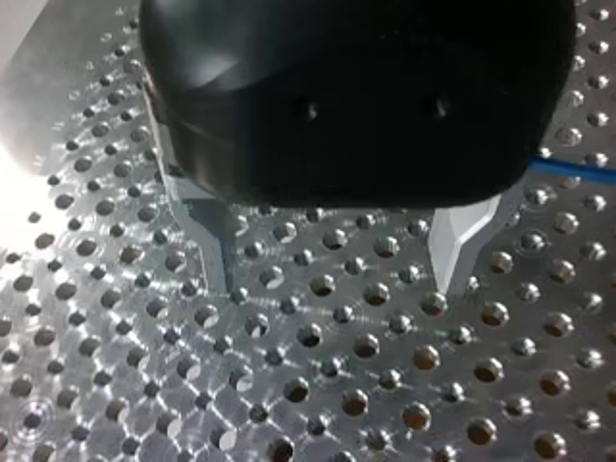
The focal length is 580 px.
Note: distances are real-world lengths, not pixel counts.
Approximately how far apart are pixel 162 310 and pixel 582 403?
14.8 centimetres

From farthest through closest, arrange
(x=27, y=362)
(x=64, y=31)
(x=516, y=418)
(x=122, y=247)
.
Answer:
(x=64, y=31) → (x=122, y=247) → (x=27, y=362) → (x=516, y=418)

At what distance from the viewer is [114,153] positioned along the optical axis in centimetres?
26.7

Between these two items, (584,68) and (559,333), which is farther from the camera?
(584,68)

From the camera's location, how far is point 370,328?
207 millimetres

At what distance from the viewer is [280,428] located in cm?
19.4

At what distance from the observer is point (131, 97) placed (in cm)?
28.1

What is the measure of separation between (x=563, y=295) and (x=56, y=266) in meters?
0.194

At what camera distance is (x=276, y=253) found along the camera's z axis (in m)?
0.227

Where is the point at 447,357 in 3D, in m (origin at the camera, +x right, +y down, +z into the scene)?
(0.047, 0.043, 0.199)

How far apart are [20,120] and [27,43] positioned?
0.181 feet

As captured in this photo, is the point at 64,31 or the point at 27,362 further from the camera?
the point at 64,31

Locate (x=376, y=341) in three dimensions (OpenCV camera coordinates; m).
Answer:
(0.024, 0.039, 0.205)

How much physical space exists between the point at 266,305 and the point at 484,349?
0.255 ft

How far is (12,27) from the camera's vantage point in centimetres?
33.3

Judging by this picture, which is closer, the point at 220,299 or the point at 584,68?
the point at 220,299

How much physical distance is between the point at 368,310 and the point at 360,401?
32 millimetres

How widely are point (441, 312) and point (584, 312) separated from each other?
46mm

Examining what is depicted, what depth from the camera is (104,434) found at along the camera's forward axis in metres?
0.199

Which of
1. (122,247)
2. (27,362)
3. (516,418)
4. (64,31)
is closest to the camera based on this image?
(516,418)

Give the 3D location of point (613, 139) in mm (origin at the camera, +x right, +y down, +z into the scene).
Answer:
(117, -35, 231)

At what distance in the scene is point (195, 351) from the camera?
0.695ft

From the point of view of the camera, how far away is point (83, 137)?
0.272 m
